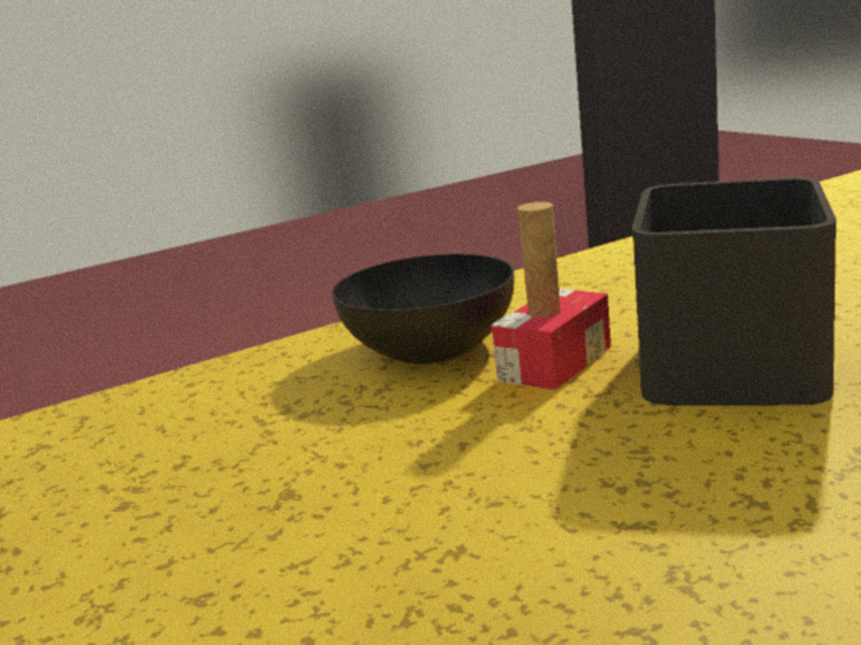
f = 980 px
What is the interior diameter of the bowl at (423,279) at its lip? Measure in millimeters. around 117 millimeters
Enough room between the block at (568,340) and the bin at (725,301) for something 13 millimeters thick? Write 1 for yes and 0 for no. 1
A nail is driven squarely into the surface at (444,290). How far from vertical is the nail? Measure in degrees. around 58 degrees
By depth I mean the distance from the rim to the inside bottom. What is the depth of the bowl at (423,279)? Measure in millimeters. around 45 millimeters
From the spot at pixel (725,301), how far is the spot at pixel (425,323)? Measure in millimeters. around 180 millimeters
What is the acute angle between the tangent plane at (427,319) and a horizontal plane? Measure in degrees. around 83 degrees
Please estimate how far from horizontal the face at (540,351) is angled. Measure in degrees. around 90 degrees
